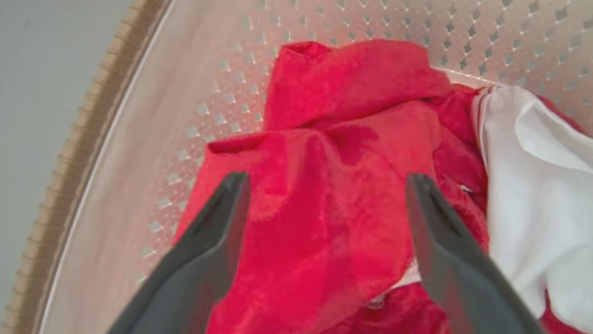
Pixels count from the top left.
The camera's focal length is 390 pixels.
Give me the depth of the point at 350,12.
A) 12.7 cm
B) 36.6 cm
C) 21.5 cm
C
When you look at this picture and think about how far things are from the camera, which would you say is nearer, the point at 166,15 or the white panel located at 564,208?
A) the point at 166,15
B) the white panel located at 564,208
A
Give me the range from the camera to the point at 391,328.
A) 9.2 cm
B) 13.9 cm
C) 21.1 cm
C
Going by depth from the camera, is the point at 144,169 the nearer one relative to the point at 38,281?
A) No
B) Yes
A
